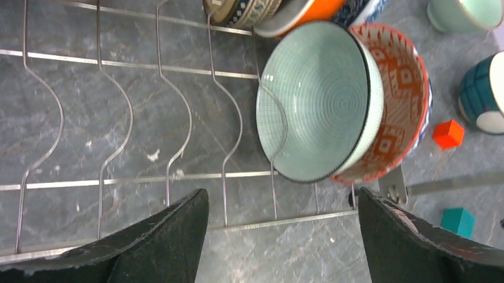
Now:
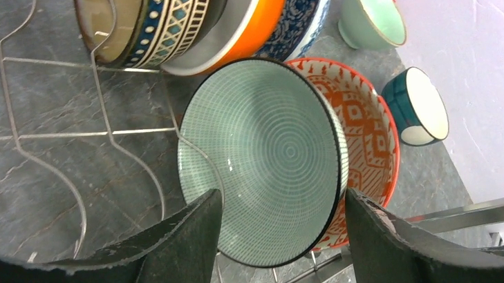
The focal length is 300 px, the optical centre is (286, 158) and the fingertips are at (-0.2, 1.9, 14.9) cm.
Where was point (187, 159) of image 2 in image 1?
[263, 102]
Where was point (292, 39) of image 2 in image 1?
[356, 10]
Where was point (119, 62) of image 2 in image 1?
[224, 21]
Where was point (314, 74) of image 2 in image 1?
[372, 39]
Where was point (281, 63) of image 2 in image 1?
[344, 27]
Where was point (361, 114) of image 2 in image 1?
[411, 78]
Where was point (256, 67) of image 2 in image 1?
[322, 29]
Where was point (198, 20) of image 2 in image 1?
out of view
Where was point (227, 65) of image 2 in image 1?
[300, 26]
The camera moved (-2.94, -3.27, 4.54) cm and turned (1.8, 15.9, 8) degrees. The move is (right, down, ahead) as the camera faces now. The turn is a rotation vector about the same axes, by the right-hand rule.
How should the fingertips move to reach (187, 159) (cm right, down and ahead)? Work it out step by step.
Same point in image 1: (263, 102)
Lens distortion: small
With the camera's turn undone = (263, 102) rotated by (-1.8, -15.9, -8) degrees = (168, 118)
Shift in y = 118 - 159 = -41 px
Pixels from centre = 118 - 158 = -40 px
Depth = (focal length * move down - pixels from centre * move ahead) / shift = (300 * (-3.27) - (-40) * 4.54) / (-41) = (-981 - (-181.6)) / (-41) = -799.4 / (-41) = 19.5 cm
Right of the camera = (x - centre x) * depth / focal length = (187 - 286) * 19.5 / 300 = -6.4 cm
Down from the camera = (y - centre y) * depth / focal length = (159 - 158) * 19.5 / 300 = 0.1 cm
Offset = (right, down, depth) - fingertips = (-6.4, 0.1, 19.5) - (-0.2, 1.9, 14.9) = (-6.2, -1.8, 4.6) cm
Would closing now pinch that exact spot? no
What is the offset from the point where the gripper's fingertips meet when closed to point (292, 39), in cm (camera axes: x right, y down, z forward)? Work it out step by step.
Same point in image 1: (356, 10)
Lens distortion: small
With the camera's turn undone = (356, 10) rotated by (-1.8, -15.9, -8) degrees = (252, 21)
Shift in x = 252 - 292 = -40 px
Pixels from centre = 252 - 286 = -34 px
Depth = (focal length * move right - pixels from centre * move ahead) / shift = (300 * (-2.94) - (-34) * 4.54) / (-40) = (-882 - (-154.36)) / (-40) = -727.64 / (-40) = 18.2 cm
Right of the camera = (x - centre x) * depth / focal length = (292 - 286) * 18.2 / 300 = 0.4 cm
Down from the camera = (y - centre y) * depth / focal length = (39 - 158) * 18.2 / 300 = -7.2 cm
Offset = (right, down, depth) - fingertips = (0.4, -7.2, 18.2) - (-0.2, 1.9, 14.9) = (0.6, -9.1, 3.3) cm
Would closing now pinch that exact spot? no
